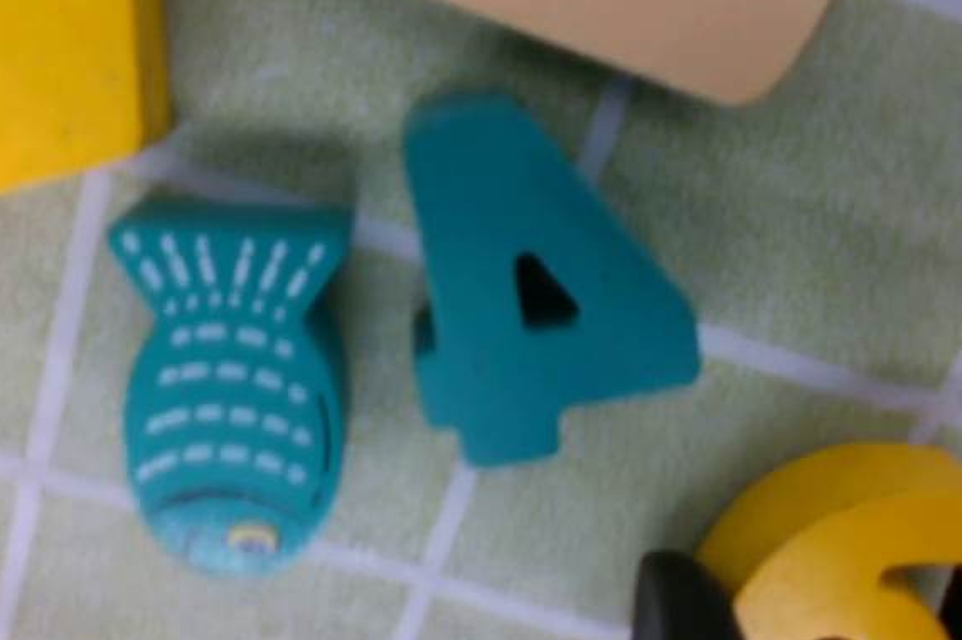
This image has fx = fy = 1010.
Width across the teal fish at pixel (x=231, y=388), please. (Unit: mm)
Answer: The teal fish at pixel (x=231, y=388) has a width of 25 mm.
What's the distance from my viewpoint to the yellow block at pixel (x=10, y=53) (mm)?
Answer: From the viewpoint of this photo, the yellow block at pixel (x=10, y=53) is 102 mm away.
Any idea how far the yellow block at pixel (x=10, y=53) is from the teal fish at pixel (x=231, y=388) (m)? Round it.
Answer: distance from the yellow block at pixel (x=10, y=53) to the teal fish at pixel (x=231, y=388) is roughly 0.04 m
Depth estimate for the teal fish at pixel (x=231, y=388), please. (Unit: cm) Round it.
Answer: Looking through the camera, the teal fish at pixel (x=231, y=388) is about 12 cm away.
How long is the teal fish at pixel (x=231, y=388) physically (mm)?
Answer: Judging from the image, the teal fish at pixel (x=231, y=388) is about 44 mm long.
